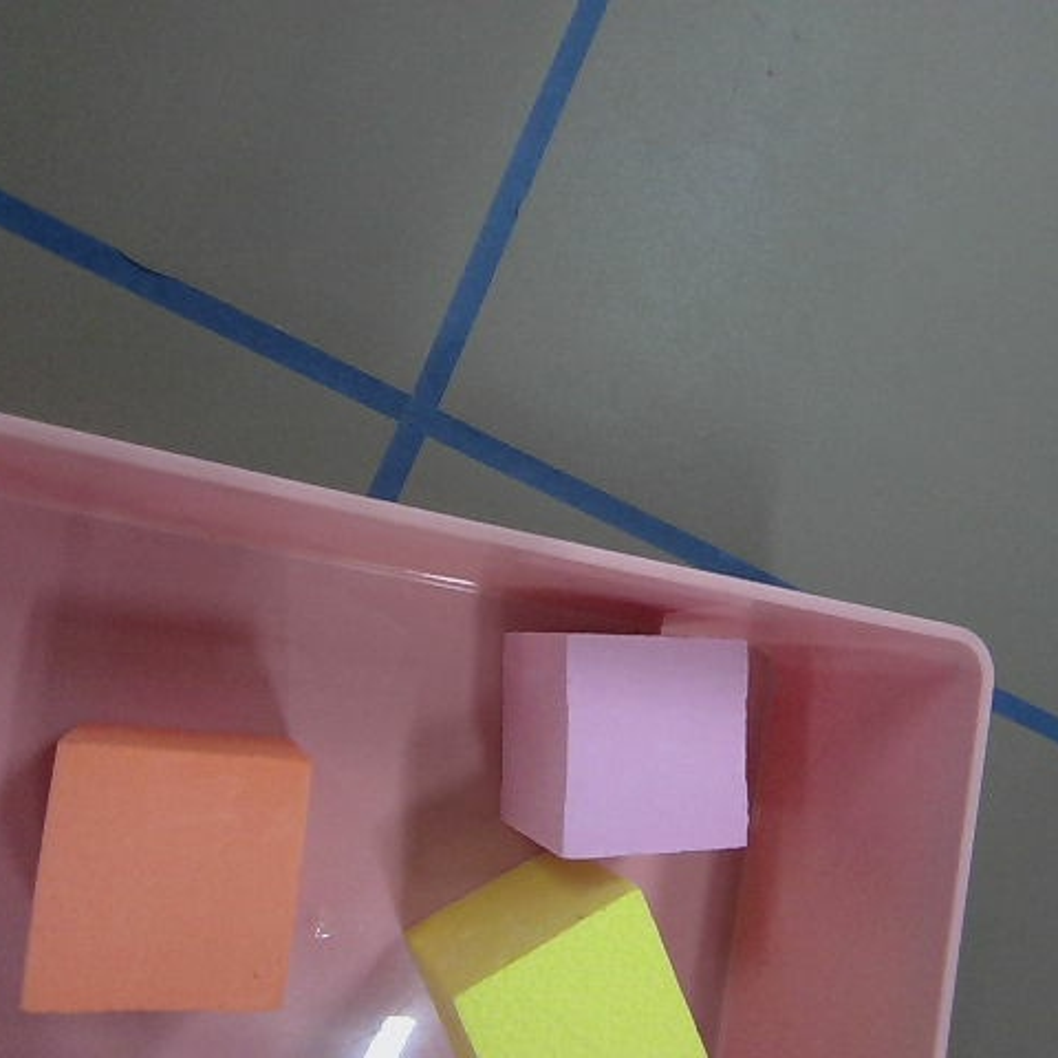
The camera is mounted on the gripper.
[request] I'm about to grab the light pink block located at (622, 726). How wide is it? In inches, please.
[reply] 3.1 in
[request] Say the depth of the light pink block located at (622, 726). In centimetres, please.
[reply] 29.7 cm
